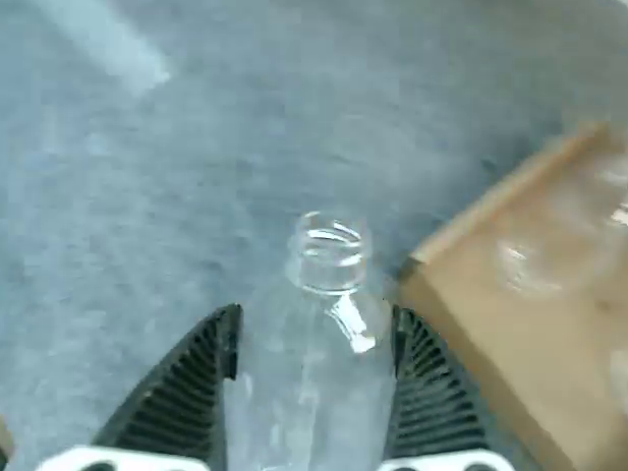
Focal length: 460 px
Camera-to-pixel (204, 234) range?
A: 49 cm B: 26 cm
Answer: B: 26 cm
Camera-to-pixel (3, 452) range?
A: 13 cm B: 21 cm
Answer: B: 21 cm
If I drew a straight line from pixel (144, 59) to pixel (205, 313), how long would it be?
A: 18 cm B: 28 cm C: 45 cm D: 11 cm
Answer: A: 18 cm
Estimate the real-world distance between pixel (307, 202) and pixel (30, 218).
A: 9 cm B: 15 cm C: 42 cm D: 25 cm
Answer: B: 15 cm
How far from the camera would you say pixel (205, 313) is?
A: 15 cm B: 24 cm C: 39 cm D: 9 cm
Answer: B: 24 cm
